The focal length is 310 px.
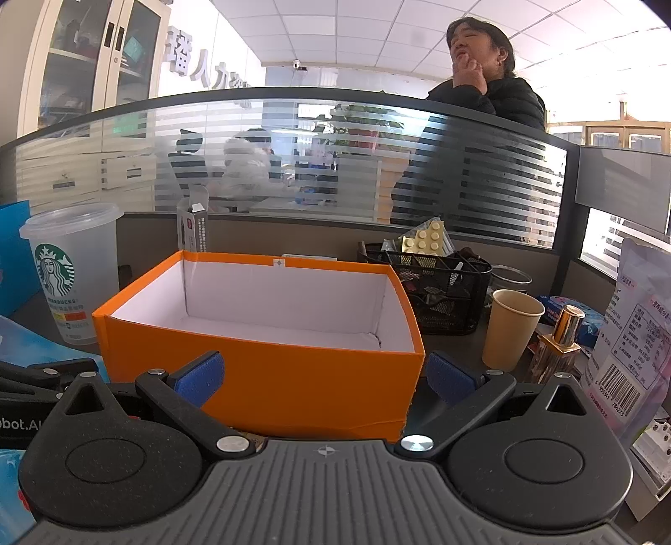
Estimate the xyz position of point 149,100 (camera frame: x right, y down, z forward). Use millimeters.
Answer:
(-316, -324, 438)

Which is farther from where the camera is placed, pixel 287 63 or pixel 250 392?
pixel 287 63

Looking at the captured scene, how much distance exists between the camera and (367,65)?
12.656 feet

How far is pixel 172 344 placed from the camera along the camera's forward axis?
0.220 m

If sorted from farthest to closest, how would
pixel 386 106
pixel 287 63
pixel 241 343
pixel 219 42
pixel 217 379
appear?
pixel 287 63, pixel 219 42, pixel 386 106, pixel 241 343, pixel 217 379

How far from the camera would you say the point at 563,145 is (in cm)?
42.0

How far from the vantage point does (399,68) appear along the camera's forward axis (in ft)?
12.541

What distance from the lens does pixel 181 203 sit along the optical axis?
1.585 feet

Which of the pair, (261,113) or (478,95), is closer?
(261,113)

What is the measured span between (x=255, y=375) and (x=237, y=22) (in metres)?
3.748

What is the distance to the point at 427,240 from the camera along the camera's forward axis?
1.606 feet

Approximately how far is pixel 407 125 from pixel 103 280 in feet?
1.634

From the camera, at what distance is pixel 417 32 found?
2540mm

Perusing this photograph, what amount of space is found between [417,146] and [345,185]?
0.444 feet

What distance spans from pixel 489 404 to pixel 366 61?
484.3 centimetres

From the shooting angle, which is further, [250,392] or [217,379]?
[250,392]

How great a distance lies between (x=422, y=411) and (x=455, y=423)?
0.260 m

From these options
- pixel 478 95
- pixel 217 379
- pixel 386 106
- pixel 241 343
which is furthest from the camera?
pixel 478 95

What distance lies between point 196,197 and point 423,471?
50.7 centimetres

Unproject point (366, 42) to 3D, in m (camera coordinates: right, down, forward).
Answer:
(0.533, -2.921, 3.038)

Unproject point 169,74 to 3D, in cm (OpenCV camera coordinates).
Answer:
(-113.6, -150.4, 174.5)

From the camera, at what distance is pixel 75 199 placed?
513mm

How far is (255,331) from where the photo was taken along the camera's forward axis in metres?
0.415
